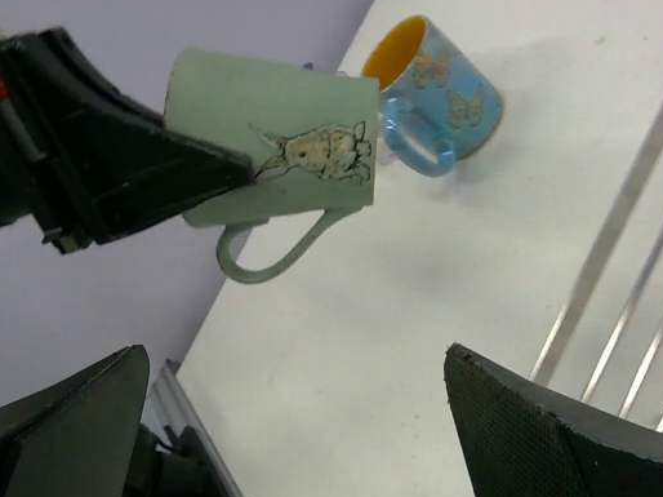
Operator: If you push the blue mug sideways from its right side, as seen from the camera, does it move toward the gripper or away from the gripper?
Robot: toward the gripper
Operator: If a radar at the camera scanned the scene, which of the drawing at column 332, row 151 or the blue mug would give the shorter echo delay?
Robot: the drawing
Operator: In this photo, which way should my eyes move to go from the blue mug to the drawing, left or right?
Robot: left
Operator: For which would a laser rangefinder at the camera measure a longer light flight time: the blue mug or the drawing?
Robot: the blue mug
